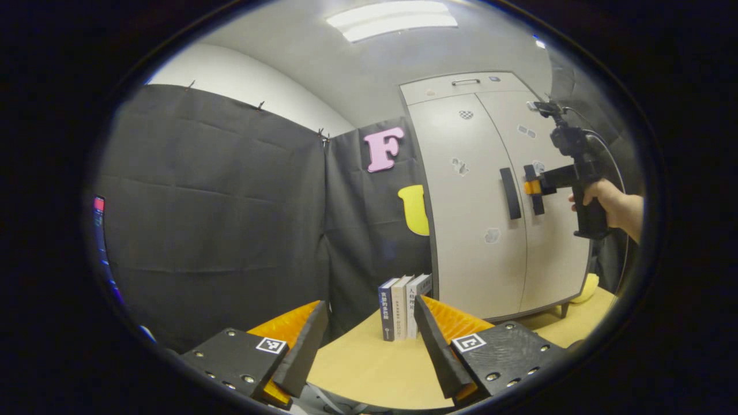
Find the distance between the surface at <417, 243> and the camera. Round it.

Approx. 39 inches

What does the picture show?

A wide-angle view past two gripper fingers shows a table with books and a light-coloured cabinet, with a hand holding another gripper device at its handle and colourful letters on a black curtain.

how far away is the cabinet at <478, 242> from the camera in this shot
Round it.

Approx. 16 inches

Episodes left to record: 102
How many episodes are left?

102 episodes

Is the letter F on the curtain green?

No, it's pink.

Please estimate how far the cabinet at <478, 242> lies from the surface at <245, 310>. Round it.

Approx. 37 inches

